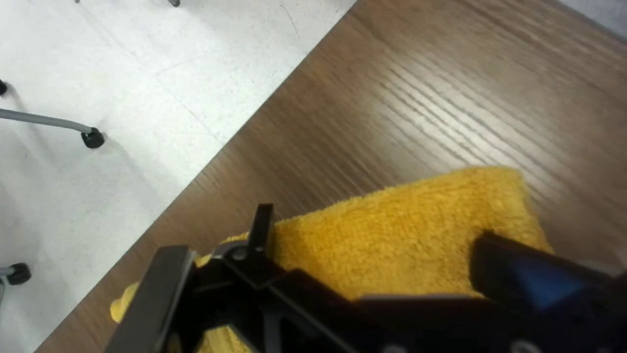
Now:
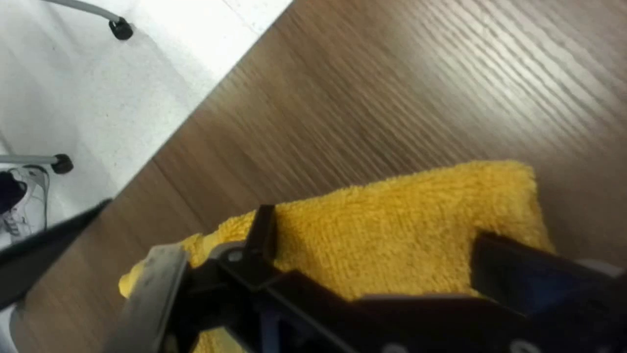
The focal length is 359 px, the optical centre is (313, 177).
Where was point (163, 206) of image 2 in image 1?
out of view
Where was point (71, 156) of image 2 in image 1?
[30, 264]
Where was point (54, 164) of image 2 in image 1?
[9, 276]
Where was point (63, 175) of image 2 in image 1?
[19, 286]
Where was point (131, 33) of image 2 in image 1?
[102, 142]
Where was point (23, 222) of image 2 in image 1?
out of view
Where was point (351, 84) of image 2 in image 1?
hidden
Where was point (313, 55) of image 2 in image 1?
hidden
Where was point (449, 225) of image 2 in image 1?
moved
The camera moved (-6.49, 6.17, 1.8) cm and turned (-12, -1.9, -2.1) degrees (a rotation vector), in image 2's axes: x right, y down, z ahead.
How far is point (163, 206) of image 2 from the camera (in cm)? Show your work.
In image 1: out of view, so can't triangulate
Depth ≈ 18.0 cm
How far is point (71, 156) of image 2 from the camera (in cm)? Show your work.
In image 1: (30, 264)
Lens distortion: small
With the camera's turn undone = (30, 264) rotated by (12, 1.9, 2.1) degrees = (54, 176)
Parallax in y = 176 - 156 = 20 px
Pixels from centre = 176 - 177 = -1 px
Depth = (focal length · move down - pixels from centre · move ahead) / parallax = (359 · 6.17 - (-1) · 1.8) / 20 = (2215.03 - (-1.8)) / 20 = 2216.83 / 20 = 110.8 cm
